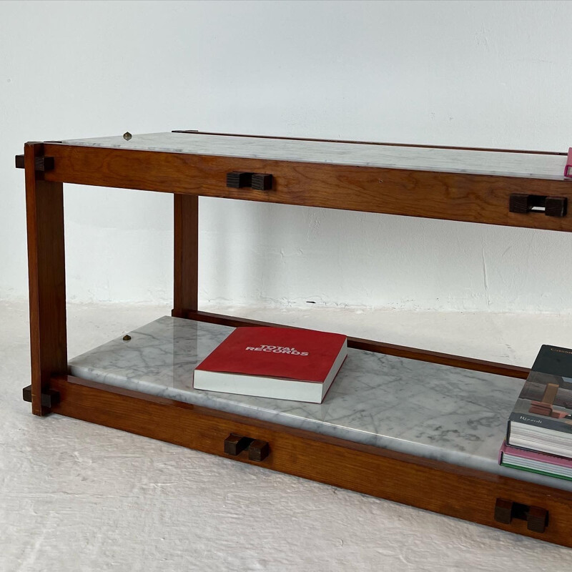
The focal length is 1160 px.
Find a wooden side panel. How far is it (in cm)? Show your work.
Position in the image: (383, 347)
Opposite edges: (189, 313), (526, 373)
Apparent span = √((526 − 189)² + (373 − 313)²) = 342 px
Real span ≈ 55.9 cm
Depth = focal length × real span ÷ apparent span = 1160 × 55.9 ÷ 342 = 189.6 cm
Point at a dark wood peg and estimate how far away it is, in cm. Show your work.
Position in the image: (522, 514)
Opposite edges: (495, 507), (548, 521)
Apparent span = √((548 − 495)² + (521 − 507)²) = 55 px
Real span ≈ 7.1 cm
Depth = focal length × real span ÷ apparent span = 1160 × 7.1 ÷ 55 = 149.7 cm
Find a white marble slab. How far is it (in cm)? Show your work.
Position in the image: (344, 154)
Opposite edges: (69, 140), (563, 169)
Apparent span = √((563 − 69)² + (169 − 140)²) = 495 px
Real span ≈ 71.3 cm
Depth = focal length × real span ÷ apparent span = 1160 × 71.3 ÷ 495 = 167.1 cm
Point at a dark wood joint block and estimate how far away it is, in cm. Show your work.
Position in the image: (38, 163)
Opposite edges: (16, 161), (55, 164)
Apparent span = √((55 − 16)² + (164 − 161)²) = 39 px
Real span ≈ 5.8 cm
Depth = focal length × real span ÷ apparent span = 1160 × 5.8 ÷ 39 = 172.5 cm
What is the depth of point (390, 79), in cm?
238.3
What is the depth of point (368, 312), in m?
2.508
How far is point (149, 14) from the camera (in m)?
2.415
